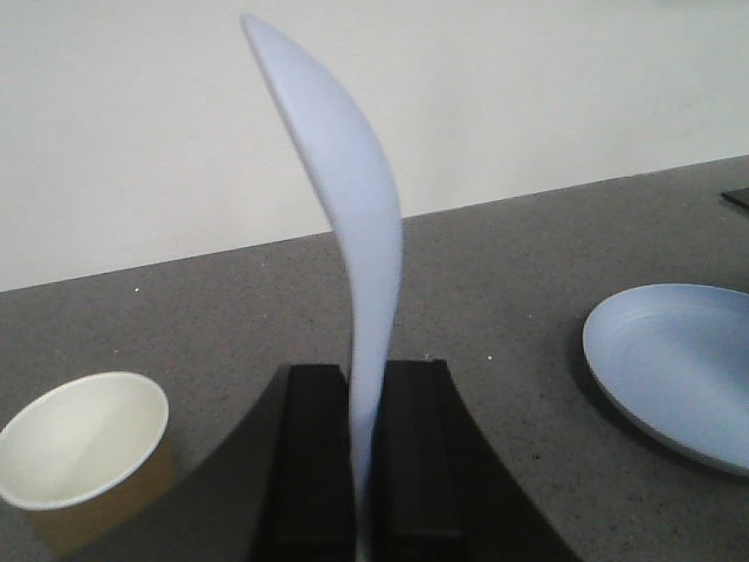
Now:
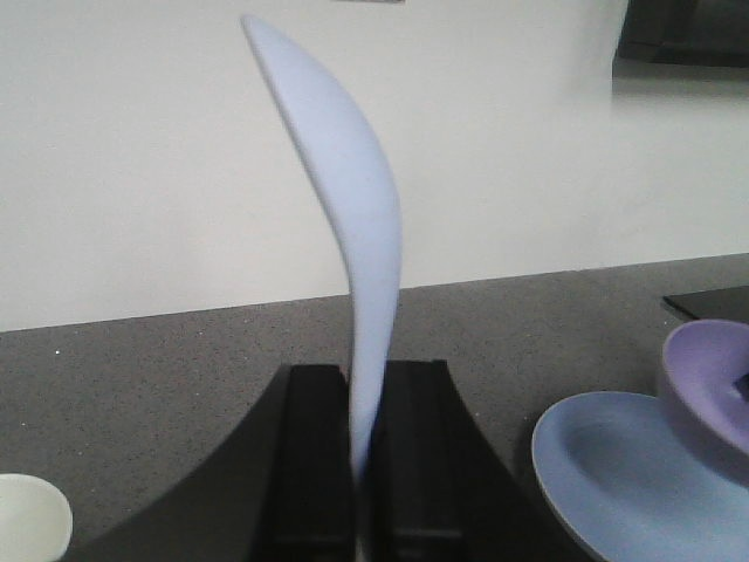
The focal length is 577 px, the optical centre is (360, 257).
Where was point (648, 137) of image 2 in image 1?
[698, 27]
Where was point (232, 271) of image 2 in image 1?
[284, 204]
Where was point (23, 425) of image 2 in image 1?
[115, 351]
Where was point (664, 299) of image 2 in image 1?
[722, 195]
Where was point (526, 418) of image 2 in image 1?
[577, 316]
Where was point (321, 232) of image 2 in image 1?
hidden
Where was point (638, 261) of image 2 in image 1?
[695, 161]
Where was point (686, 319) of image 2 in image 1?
[744, 213]
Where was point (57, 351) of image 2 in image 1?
[136, 289]
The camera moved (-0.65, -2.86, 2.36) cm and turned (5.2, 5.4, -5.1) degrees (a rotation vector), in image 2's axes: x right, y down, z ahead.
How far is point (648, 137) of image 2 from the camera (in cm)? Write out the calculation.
Same point in image 1: (698, 27)
Lens distortion: small
With the camera's turn undone = (698, 27) rotated by (-5.2, -5.4, 5.1) degrees = (636, 121)
Disparity in y = 121 − 137 = -16 px
Pixels from centre = 121 − 257 = -136 px
Depth = (focal length × move down − pixels from centre × move ahead) ÷ disparity = (577 × (-2.86) − (-136) × 2.36) ÷ (-16) = (-1650.22 − (-320.96)) ÷ (-16) = -1329.26 ÷ (-16) = 83.1 cm
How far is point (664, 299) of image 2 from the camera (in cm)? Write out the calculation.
Same point in image 1: (722, 195)
Lens distortion: small
With the camera's turn undone = (722, 195) rotated by (-5.2, -5.4, 5.1) degrees = (651, 278)
Disparity in y = 278 − 299 = -21 px
Pixels from centre = 278 − 257 = 21 px
Depth = (focal length × move down − pixels from centre × move ahead) ÷ disparity = (577 × (-2.86) − 21 × 2.36) ÷ (-21) = (-1650.22 − 49.56) ÷ (-21) = -1699.78 ÷ (-21) = 80.9 cm
